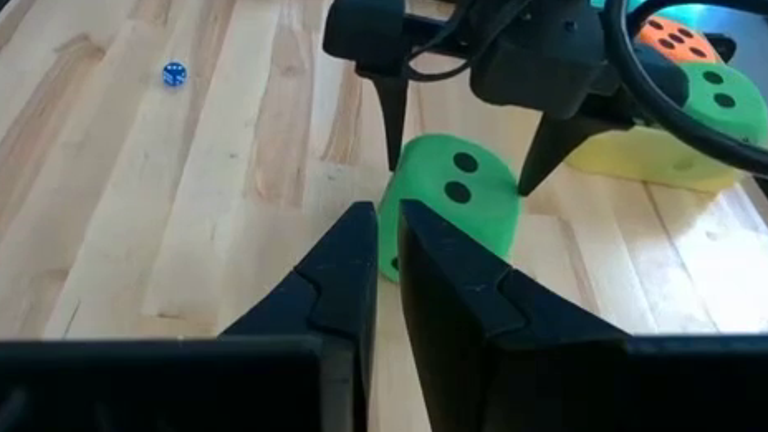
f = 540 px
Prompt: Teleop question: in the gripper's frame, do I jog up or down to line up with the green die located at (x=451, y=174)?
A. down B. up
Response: A. down

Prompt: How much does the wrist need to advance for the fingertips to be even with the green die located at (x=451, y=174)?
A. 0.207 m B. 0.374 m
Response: A. 0.207 m

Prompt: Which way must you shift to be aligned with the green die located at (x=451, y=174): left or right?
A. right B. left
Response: A. right

